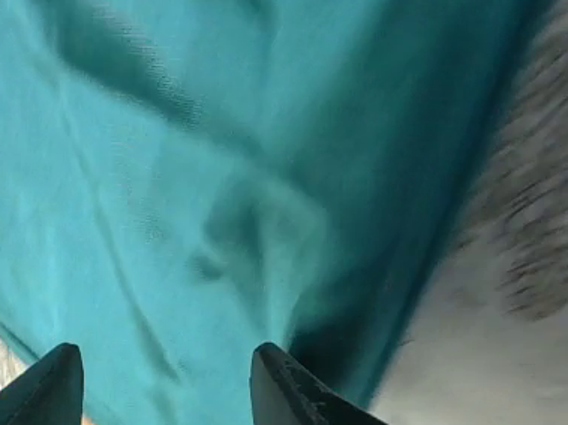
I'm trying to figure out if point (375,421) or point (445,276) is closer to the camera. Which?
Point (375,421) is closest.
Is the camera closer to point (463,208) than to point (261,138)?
yes
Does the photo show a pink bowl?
no
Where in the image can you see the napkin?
(171,104)
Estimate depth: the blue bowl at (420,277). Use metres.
This image doesn't seem to have a blue bowl in it.
